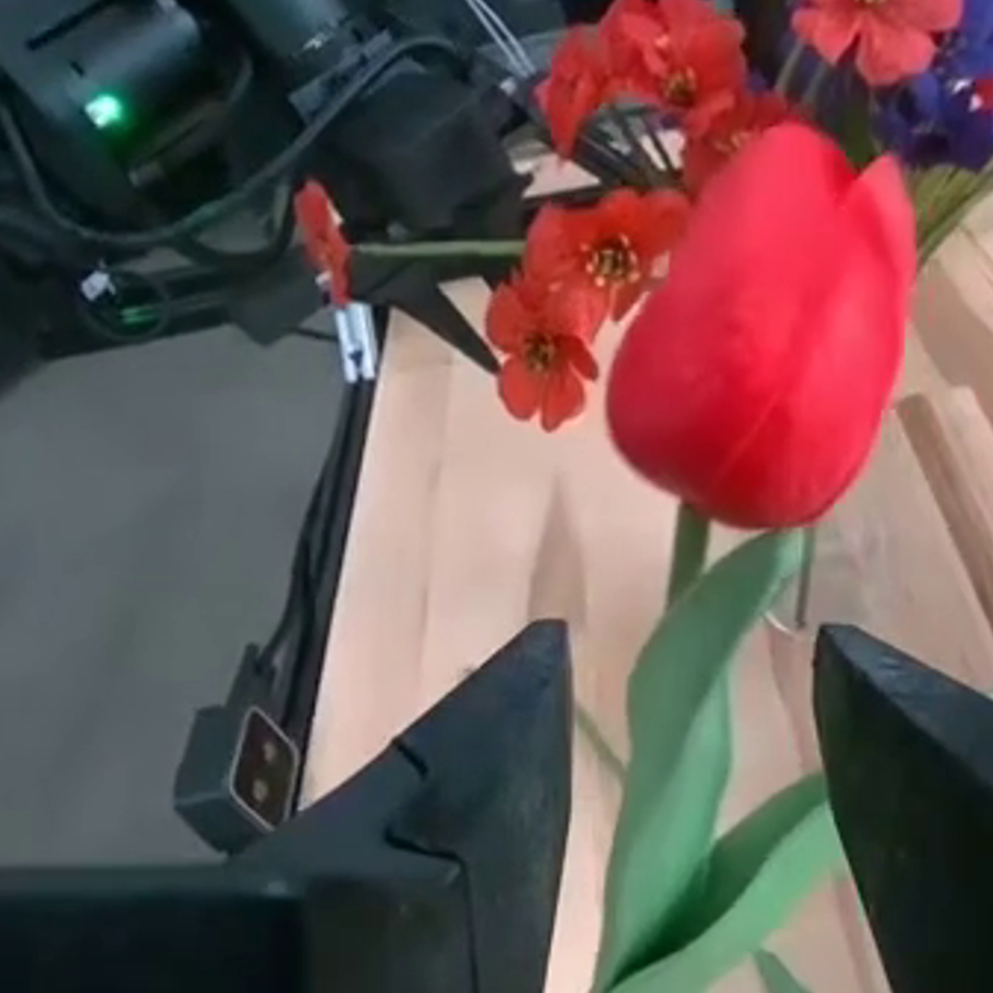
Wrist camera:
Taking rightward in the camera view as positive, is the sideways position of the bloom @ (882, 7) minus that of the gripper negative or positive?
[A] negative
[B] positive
[B]
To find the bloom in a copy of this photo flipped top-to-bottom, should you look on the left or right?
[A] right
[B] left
[A]
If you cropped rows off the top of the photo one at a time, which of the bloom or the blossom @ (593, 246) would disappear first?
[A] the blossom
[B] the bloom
[B]
